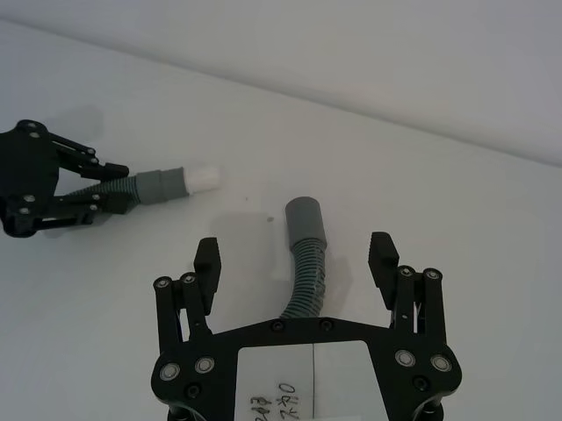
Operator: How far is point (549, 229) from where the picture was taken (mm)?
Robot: 258 mm
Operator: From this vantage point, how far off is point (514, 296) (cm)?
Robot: 22.9 cm
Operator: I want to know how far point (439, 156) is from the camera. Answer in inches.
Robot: 11.6 in
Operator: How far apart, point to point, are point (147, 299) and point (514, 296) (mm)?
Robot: 242 mm
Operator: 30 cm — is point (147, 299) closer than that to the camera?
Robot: yes
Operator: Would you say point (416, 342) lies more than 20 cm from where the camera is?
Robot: no
